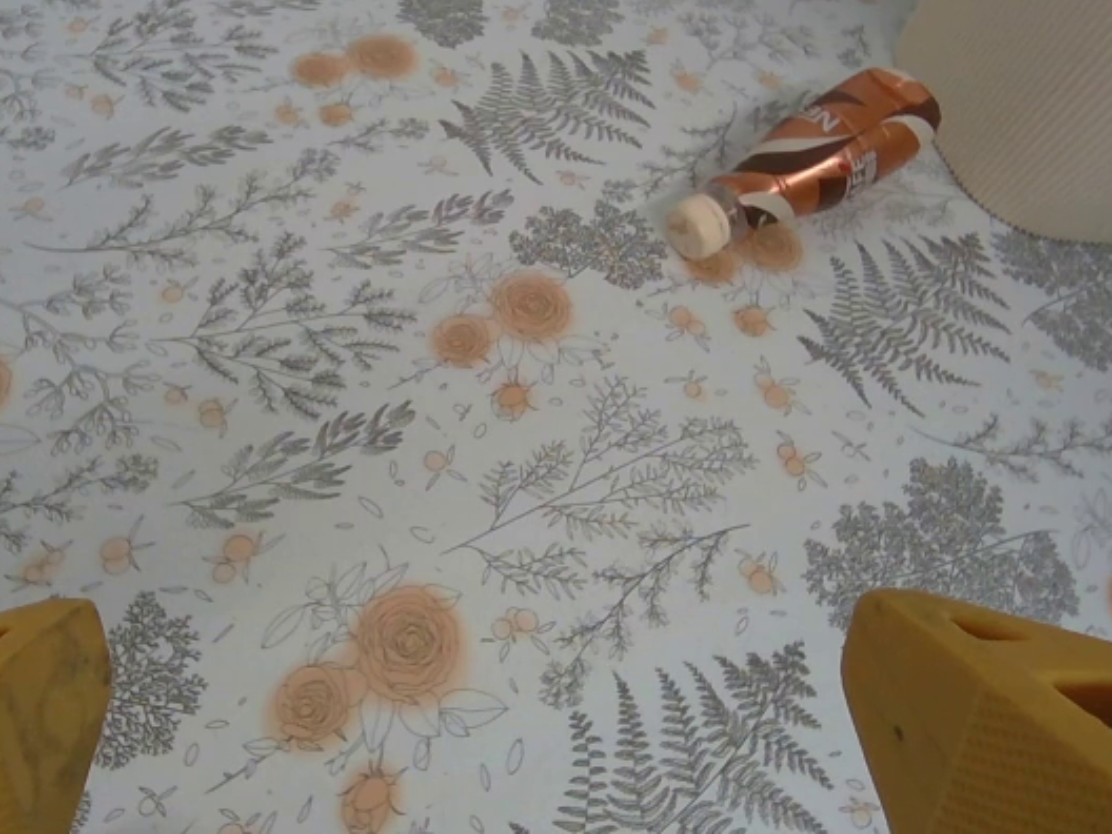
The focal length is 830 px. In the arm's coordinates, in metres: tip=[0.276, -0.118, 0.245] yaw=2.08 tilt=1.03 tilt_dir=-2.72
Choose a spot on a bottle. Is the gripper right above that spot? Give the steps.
Bottle: pixel (872, 123)
Going straight down, the gripper lands at: (388, 793)
Gap right in the picture ≈ 0.245 m
Gap up in the picture ≈ 0.309 m
Picture right, in the arm's axes = (cos(yaw), sin(yaw)) = (cos(2.08), sin(2.08)) = (-0.487, 0.873)
Picture up, in the arm's axes = (-sin(yaw), cos(yaw)) = (-0.873, -0.487)
Move = gap right × picture right + gap up × picture up = 0.245 × (-0.487, 0.873) + 0.309 × (-0.873, -0.487) = (-0.389, 0.063) m
Goal = tip + move = (0.276, -0.118) + (-0.389, 0.063) = (-0.113, -0.055) m
Distance to move = √((-0.389)² + 0.063²) = 0.394 m
Lined up (within 0.02 m)? 0.394 ≥ 0.02, so no
